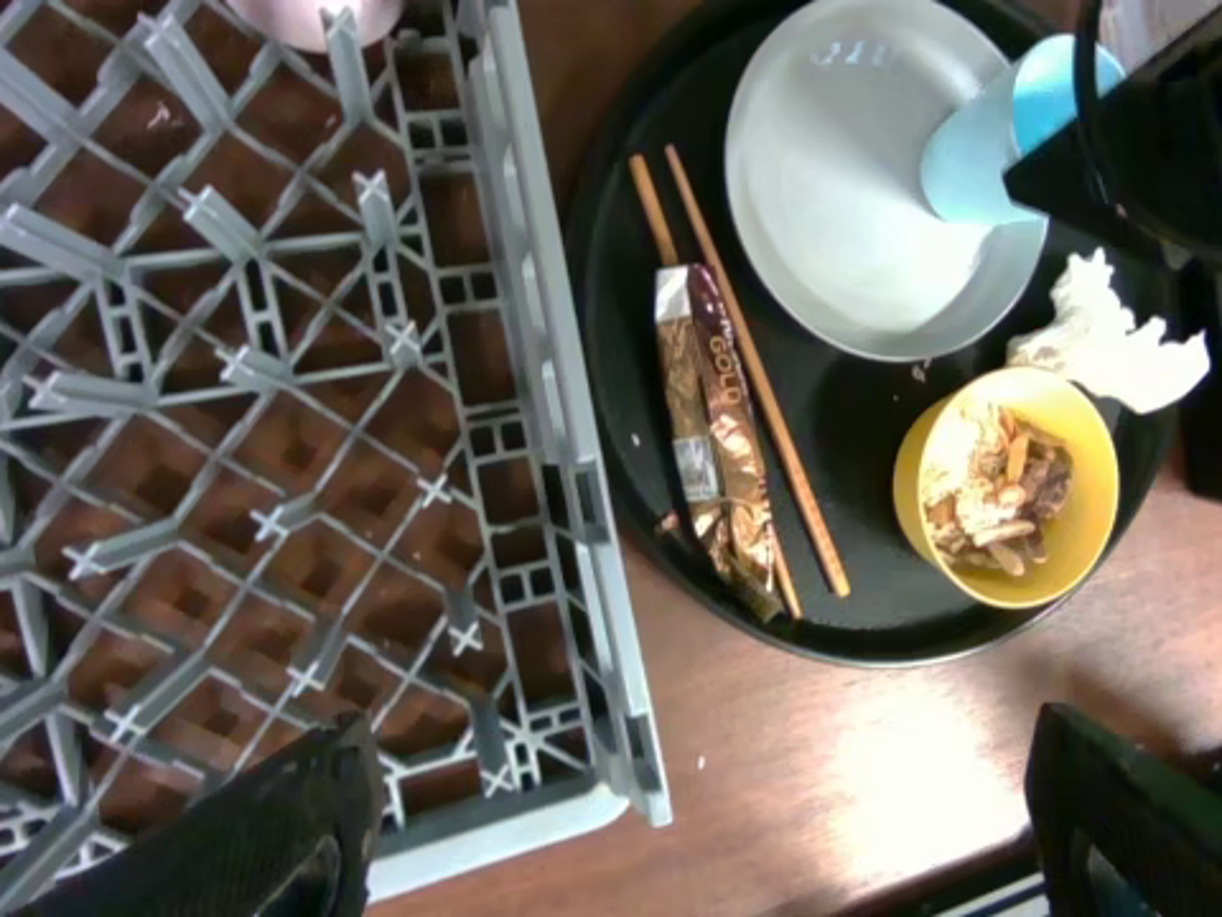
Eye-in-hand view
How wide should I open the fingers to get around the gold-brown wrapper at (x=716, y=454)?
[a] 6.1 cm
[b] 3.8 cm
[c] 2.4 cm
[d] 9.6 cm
[b] 3.8 cm
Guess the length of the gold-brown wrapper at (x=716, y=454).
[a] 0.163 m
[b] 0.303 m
[a] 0.163 m
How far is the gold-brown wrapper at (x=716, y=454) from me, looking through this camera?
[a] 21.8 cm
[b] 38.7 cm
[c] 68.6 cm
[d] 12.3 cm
[b] 38.7 cm
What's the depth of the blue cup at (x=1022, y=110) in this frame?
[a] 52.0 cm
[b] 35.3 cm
[b] 35.3 cm
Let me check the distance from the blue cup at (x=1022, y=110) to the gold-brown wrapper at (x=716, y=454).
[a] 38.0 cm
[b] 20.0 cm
[b] 20.0 cm
